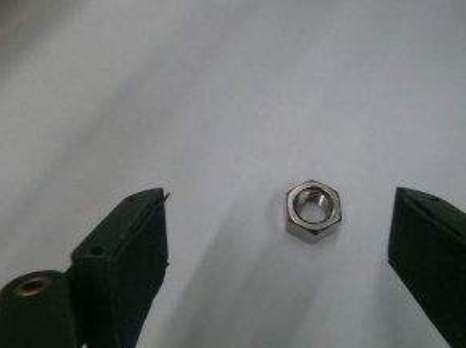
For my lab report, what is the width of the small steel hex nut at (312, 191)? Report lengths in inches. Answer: 0.8
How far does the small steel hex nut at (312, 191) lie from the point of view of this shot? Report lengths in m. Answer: 0.134
